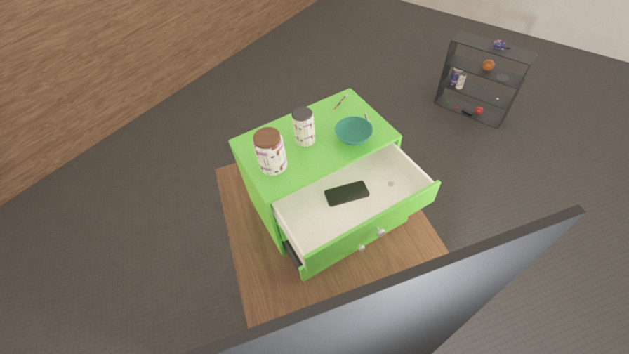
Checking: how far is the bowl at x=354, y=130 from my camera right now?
112.0cm
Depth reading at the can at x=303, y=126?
101.8cm
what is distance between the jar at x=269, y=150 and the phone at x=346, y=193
31.0cm
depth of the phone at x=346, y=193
110.1cm
